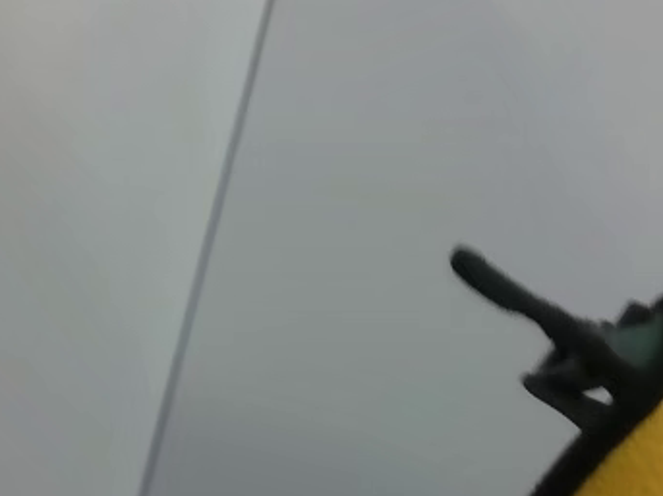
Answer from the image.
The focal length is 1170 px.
Distance of pixel (107, 373) from the lens?
[A] 899 mm [B] 481 mm [C] 257 mm [D] 138 mm
[A] 899 mm

If I'm looking through this camera, how far away is pixel (221, 53)?
[A] 1775 mm [B] 994 mm [C] 3168 mm
[B] 994 mm

Which lies at the greater depth: pixel (51, 97) or pixel (217, 116)?
[A] pixel (217, 116) [B] pixel (51, 97)
[A] pixel (217, 116)

Is pixel (596, 149) out past 1400 mm from the camera?
[A] No [B] Yes
[A] No

More than 2000 mm between the camera and pixel (368, 278)?
[A] No [B] Yes
[A] No

